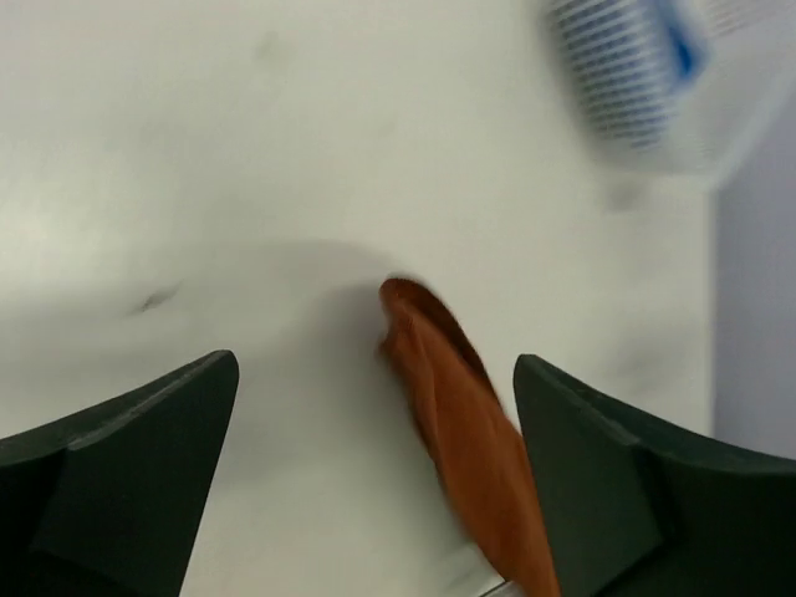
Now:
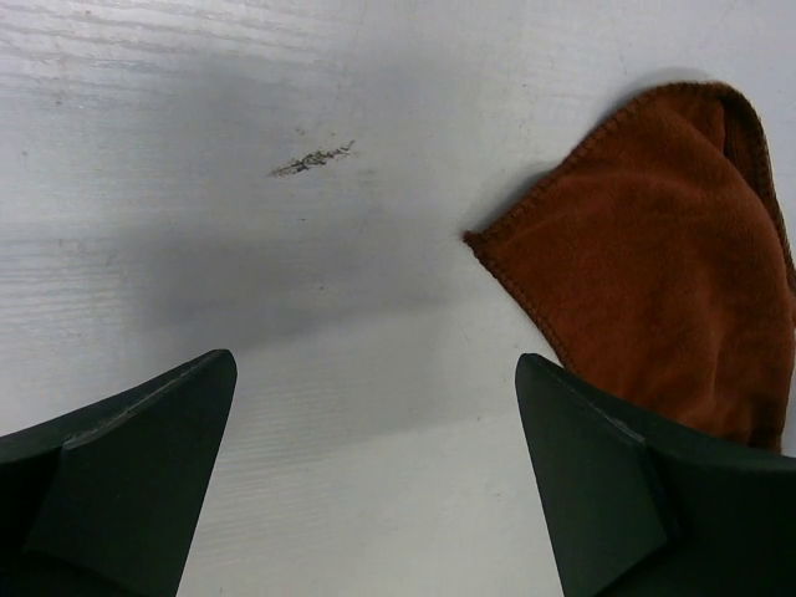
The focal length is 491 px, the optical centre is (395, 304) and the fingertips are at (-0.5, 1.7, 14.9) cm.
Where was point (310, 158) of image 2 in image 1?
[151, 298]
